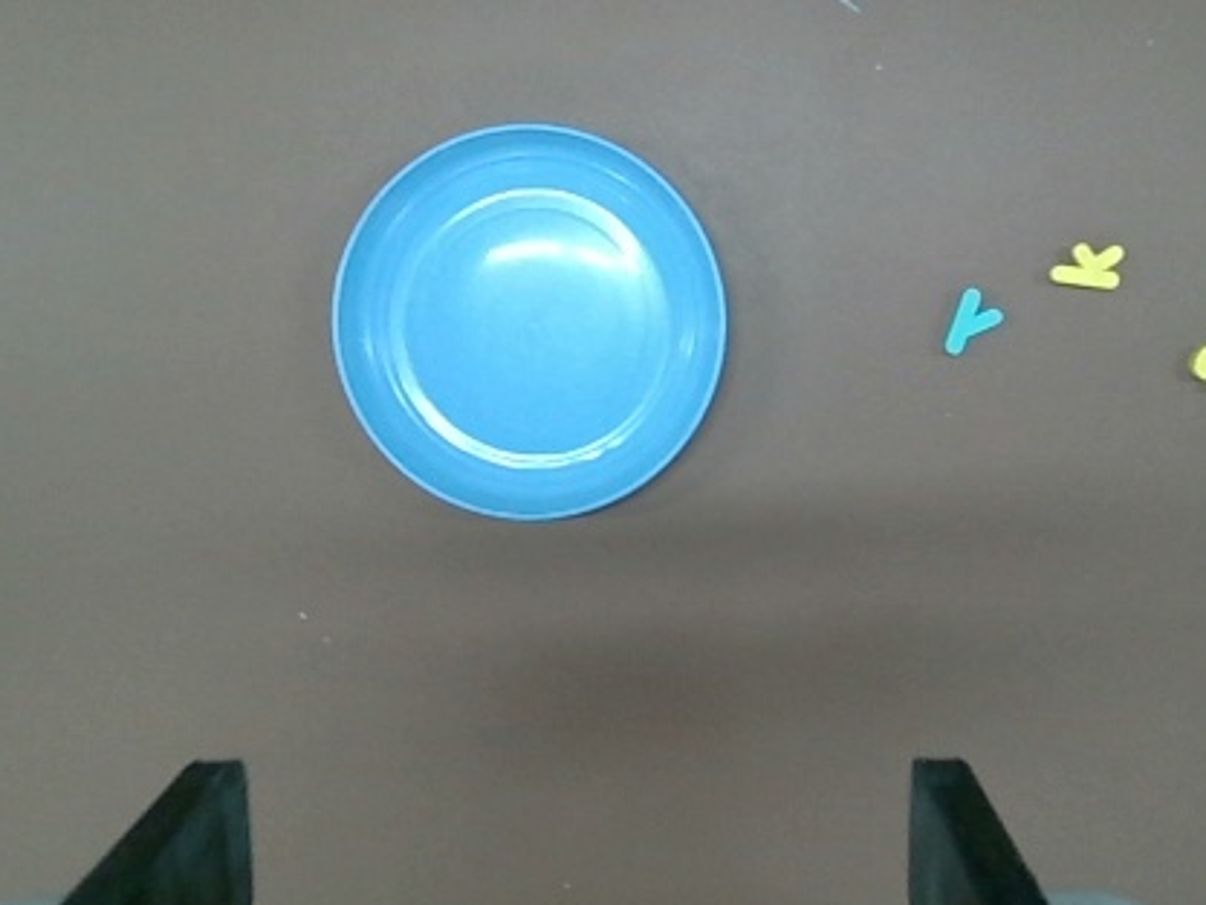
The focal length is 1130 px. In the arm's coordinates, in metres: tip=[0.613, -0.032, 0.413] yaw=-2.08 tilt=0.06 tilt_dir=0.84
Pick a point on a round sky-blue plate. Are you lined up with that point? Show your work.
Round sky-blue plate: at (533, 328)
Spot straight below the gripper: (684, 422)
Error right in the picture ≈ -0.077 m
Error up in the picture ≈ 0.049 m
Picture right, in the arm's axes = (cos(yaw), sin(yaw)) = (cos(-2.08), sin(-2.08)) = (-0.487, -0.873)
Picture up, in the arm's axes = (-sin(yaw), cos(yaw)) = (0.873, -0.487)
Move = error right · picture right + error up · picture up = -0.077 · (-0.487, -0.873) + 0.049 · (0.873, -0.487) = (0.080, 0.043) m
Goal = tip + move = (0.613, -0.032) + (0.080, 0.043) = (0.693, 0.011) m
Length of the move = √(0.080² + 0.043²) = 0.091 m
Lined up (within 0.02 m)? 0.091 ≥ 0.02, so no
